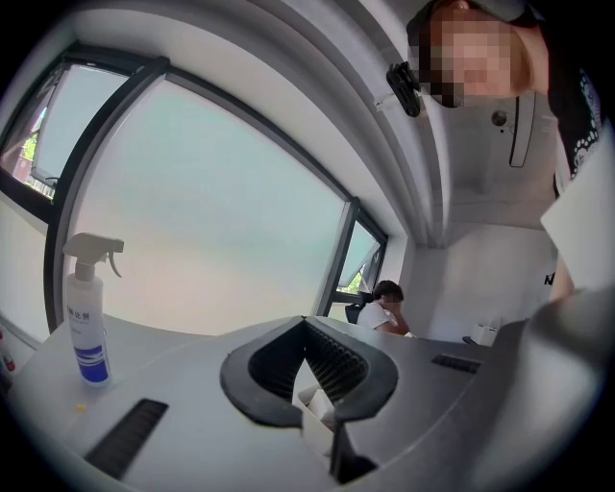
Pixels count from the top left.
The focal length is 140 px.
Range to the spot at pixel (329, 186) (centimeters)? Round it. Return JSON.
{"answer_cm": 110}
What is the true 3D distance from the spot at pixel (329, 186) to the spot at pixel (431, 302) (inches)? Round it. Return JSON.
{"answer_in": 91}
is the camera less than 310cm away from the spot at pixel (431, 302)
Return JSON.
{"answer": true}
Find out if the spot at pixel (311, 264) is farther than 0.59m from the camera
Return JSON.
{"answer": true}
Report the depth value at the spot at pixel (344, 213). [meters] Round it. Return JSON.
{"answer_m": 1.23}
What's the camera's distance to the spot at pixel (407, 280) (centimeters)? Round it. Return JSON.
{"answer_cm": 188}
